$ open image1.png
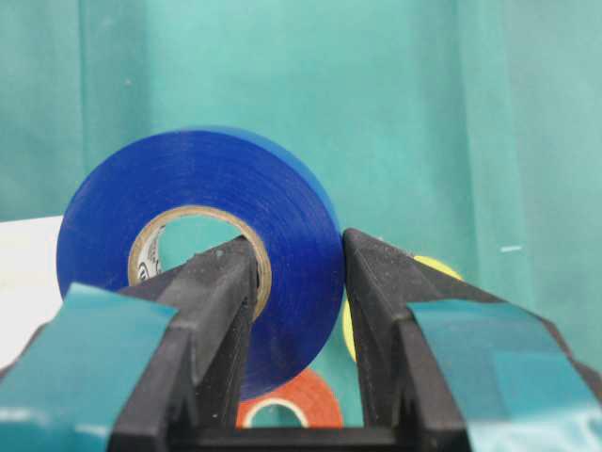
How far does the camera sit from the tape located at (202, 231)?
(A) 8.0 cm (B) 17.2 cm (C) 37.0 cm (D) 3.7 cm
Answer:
C
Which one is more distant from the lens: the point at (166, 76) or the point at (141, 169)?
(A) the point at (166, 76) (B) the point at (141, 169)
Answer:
A
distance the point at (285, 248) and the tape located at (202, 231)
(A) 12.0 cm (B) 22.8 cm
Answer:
B
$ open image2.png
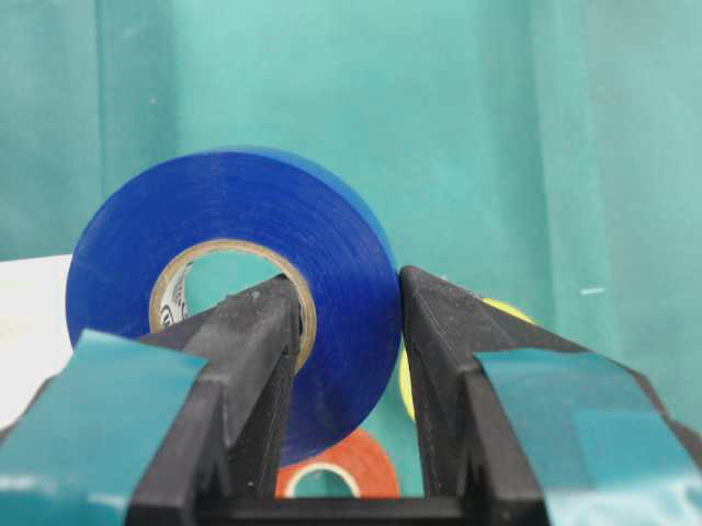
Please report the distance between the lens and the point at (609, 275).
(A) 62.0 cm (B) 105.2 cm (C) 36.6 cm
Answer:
C
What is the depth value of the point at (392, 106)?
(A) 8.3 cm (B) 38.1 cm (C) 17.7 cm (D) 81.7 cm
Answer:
B
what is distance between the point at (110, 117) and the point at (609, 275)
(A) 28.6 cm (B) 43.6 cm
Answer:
A
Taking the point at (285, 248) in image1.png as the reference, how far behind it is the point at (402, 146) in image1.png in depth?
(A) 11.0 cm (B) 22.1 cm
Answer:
B
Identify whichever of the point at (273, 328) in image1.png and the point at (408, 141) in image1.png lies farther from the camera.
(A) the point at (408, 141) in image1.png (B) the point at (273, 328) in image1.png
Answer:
A
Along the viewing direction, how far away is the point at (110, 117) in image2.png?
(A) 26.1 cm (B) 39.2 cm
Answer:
B
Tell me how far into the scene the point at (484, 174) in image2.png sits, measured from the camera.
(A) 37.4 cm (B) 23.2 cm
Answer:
A
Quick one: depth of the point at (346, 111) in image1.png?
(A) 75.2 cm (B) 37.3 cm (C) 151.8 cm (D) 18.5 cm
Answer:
B
